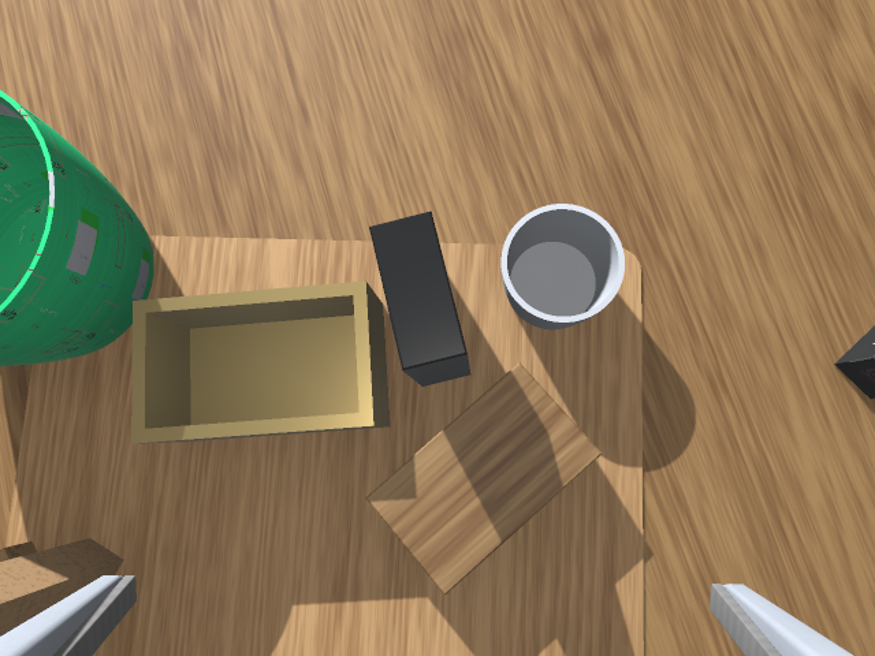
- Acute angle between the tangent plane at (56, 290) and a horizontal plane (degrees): 88 deg
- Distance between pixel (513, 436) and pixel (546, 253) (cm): 9.2 centimeters
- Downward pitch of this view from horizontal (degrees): 80 deg
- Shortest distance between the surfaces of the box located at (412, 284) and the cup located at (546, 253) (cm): 2.3 centimeters
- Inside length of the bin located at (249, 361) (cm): 8.8 centimeters
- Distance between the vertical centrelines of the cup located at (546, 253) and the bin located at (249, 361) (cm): 13.6 centimeters
